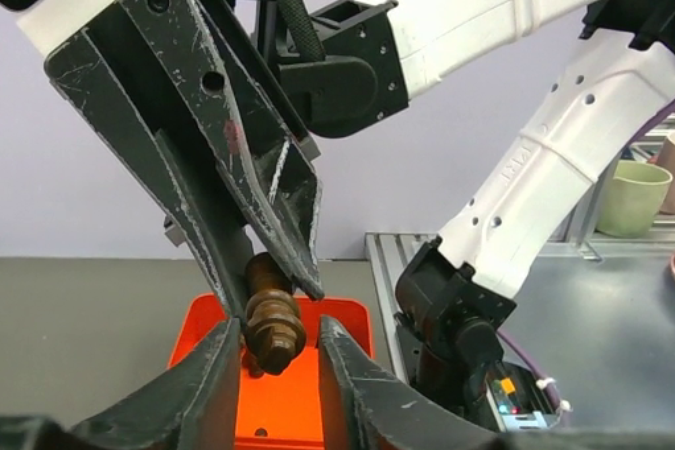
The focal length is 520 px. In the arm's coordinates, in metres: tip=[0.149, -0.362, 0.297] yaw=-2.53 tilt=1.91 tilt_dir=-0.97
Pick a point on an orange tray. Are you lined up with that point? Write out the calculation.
Orange tray: at (276, 405)
Going straight down, the gripper lands at: (276, 331)
Gap right in the image ≈ -0.014 m
Gap up in the image ≈ 0.236 m, after correcting for the viewing angle (in raw pixels, the point is below the landing spot)
Image right, in the arm's axes = (cos(yaw), sin(yaw)) = (cos(-2.53), sin(-2.53)) = (-0.819, -0.574)
Image up, in the arm's axes = (-sin(yaw), cos(yaw)) = (0.574, -0.819)
Move = gap right * image right + gap up * image up = -0.014 * (-0.819, -0.574) + 0.236 * (0.574, -0.819) = (0.147, -0.185) m
New position = tip + move = (0.149, -0.362) + (0.147, -0.185) = (0.296, -0.547) m
Length of the move = sqrt(0.147^2 + (-0.185)^2) = 0.236 m
Lined up (within 0.02 m)? 0.236 >= 0.02, so no
